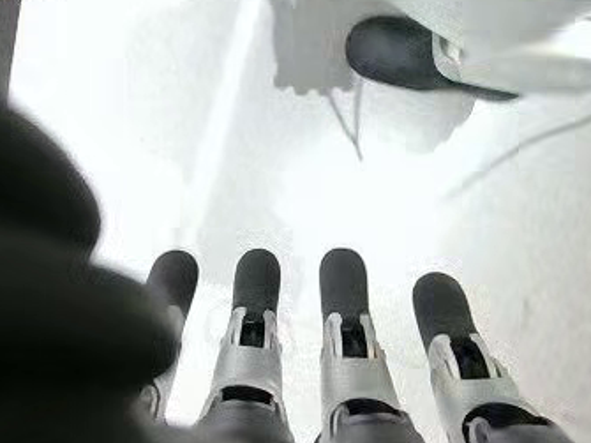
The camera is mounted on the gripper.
Looking through the camera, the point at (389, 276) is about 63.4cm away.
Looking through the camera, the point at (290, 210) is about 62.6cm away.
Looking through the camera, the point at (440, 205) is about 61.6cm away.
Looking through the camera, the point at (170, 2) is about 59.2cm away.
Looking through the camera, the point at (239, 122) is about 61.2cm away.
